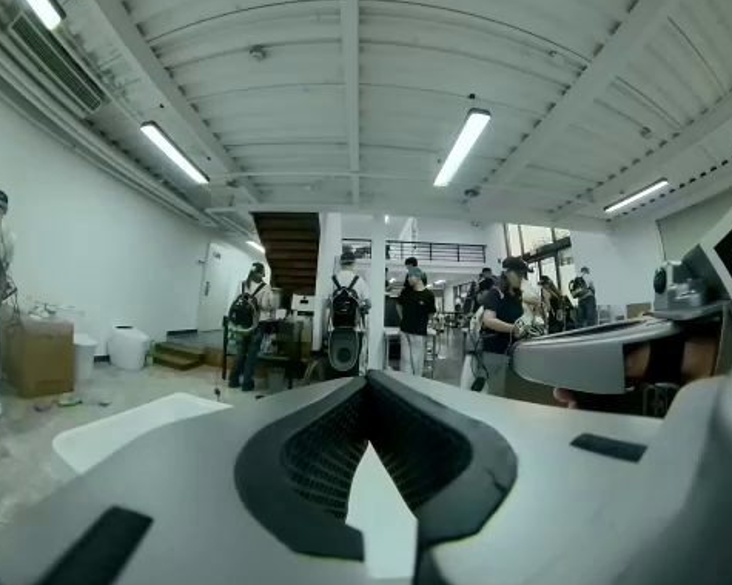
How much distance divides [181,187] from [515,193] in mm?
5753

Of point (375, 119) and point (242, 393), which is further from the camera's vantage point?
point (242, 393)

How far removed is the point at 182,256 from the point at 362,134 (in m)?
4.02

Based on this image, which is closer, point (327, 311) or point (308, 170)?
point (308, 170)

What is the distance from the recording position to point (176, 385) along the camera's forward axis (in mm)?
2371

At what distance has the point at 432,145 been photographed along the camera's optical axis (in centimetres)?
230.5

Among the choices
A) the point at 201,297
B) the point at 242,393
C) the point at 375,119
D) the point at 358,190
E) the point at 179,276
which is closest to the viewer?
the point at 375,119

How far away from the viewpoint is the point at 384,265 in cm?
357.1

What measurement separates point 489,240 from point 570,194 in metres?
2.44

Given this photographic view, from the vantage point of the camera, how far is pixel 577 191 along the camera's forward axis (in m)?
2.86

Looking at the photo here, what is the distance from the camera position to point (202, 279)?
4537mm

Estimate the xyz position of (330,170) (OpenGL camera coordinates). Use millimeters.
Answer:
(-500, 1666, -2897)

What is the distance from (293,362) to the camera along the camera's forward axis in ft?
10.54

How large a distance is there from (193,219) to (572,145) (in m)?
6.33

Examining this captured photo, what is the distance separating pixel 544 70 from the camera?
1.07m

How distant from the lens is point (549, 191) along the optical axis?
2.98 meters

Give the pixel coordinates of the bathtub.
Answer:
(127, 428)

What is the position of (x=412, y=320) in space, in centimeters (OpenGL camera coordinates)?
(58.4, -37.0, -294.7)
